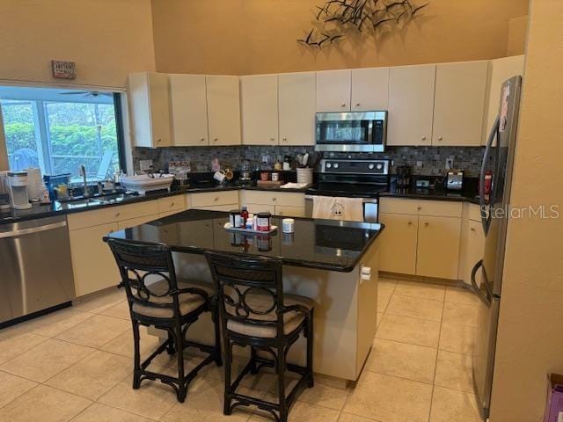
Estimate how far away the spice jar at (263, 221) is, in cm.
267.2
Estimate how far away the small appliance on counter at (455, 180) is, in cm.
419.1
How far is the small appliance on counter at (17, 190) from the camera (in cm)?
365.2
